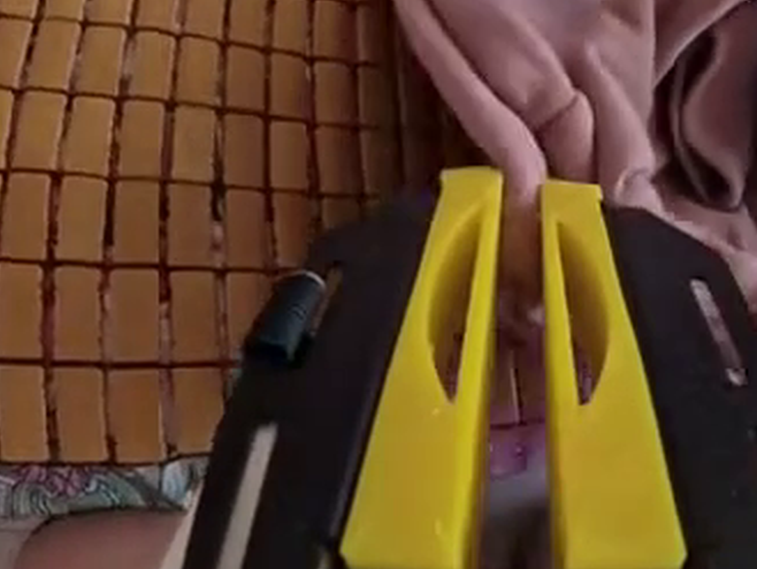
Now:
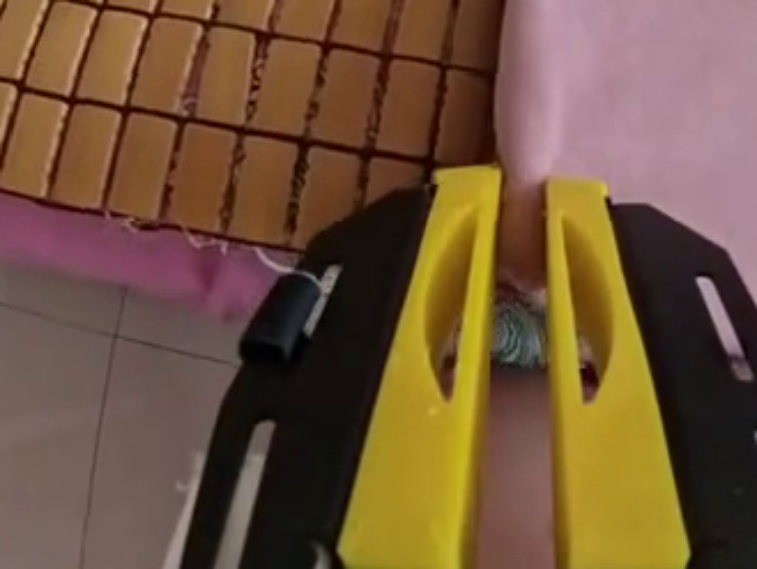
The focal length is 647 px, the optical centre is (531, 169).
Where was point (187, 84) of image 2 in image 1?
out of view
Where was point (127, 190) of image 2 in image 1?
out of view
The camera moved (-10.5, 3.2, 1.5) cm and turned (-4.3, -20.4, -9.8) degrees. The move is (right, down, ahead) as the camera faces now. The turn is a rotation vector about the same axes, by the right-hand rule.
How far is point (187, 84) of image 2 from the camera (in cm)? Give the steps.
In image 1: out of view, so can't triangulate
Depth by eye ≈ 25.1 cm
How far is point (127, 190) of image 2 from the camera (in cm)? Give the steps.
In image 1: out of view, so can't triangulate
Depth by eye ≈ 23.5 cm
